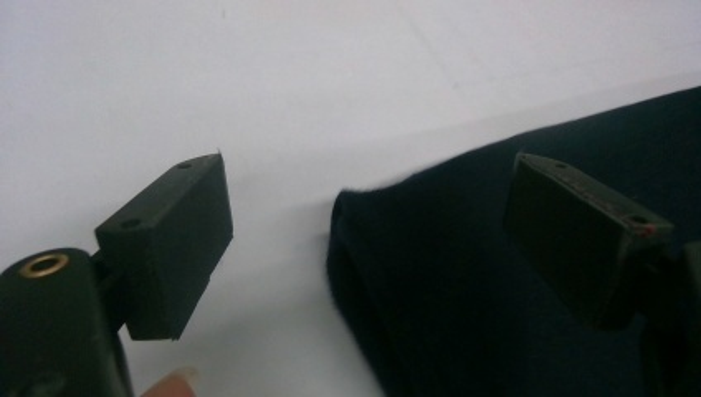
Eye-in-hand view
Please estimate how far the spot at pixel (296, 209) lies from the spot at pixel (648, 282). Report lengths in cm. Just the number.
11
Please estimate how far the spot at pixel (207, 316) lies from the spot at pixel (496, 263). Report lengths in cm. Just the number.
10
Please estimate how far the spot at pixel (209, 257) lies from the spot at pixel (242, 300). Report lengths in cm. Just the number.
3
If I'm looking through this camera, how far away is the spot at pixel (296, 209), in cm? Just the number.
14
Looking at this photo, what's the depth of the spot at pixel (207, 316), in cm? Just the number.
11
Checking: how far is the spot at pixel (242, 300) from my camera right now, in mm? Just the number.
119
